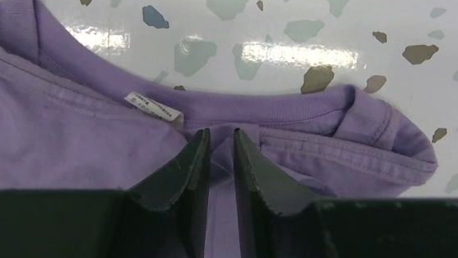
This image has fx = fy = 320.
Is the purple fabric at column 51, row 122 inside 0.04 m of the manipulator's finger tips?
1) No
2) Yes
1
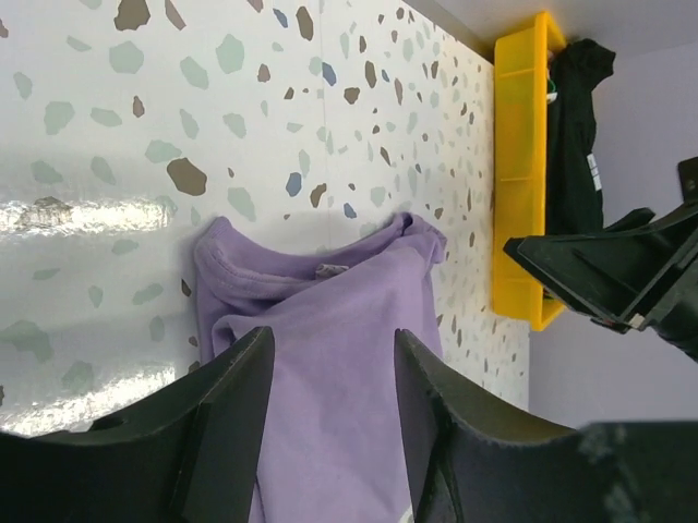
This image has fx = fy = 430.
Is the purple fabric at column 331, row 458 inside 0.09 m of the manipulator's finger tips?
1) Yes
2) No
2
